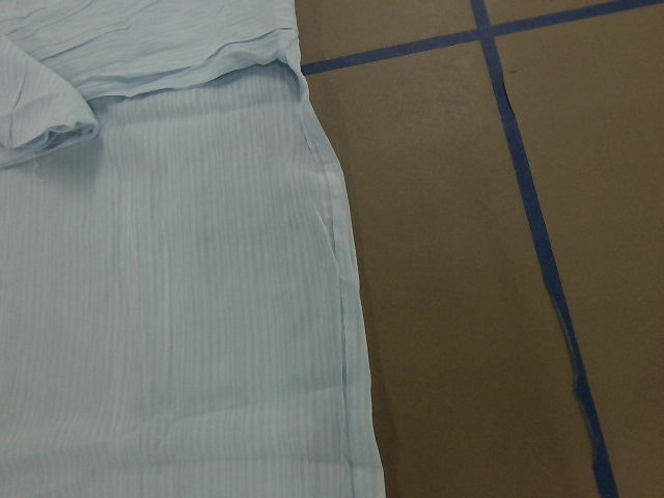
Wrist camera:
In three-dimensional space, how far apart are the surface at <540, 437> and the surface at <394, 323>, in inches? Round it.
4 inches.

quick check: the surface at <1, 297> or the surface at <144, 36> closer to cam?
The surface at <1, 297>.

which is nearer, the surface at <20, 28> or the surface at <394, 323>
The surface at <394, 323>.

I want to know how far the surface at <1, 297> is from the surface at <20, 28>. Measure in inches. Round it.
10 inches.

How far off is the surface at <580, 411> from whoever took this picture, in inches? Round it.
11 inches.

